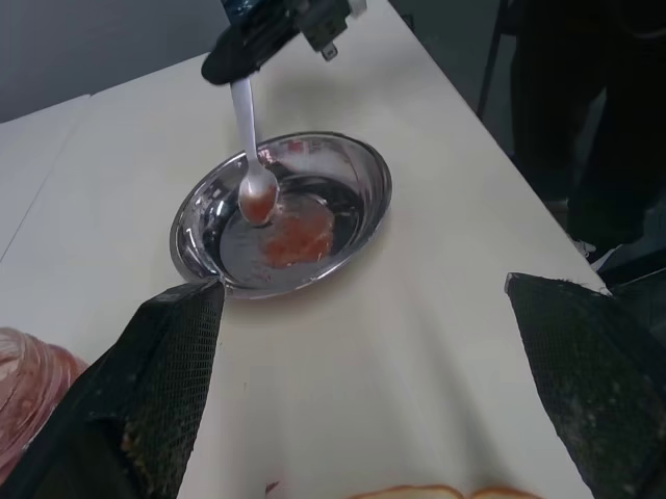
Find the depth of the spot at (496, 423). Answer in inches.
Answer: 6.3 inches
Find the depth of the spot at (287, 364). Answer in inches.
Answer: 7.9 inches
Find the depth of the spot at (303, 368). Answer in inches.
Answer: 7.8 inches
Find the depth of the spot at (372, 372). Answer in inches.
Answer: 7.4 inches
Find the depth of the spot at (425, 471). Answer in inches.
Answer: 6.1 inches
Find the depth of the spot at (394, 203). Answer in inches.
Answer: 10.1 inches
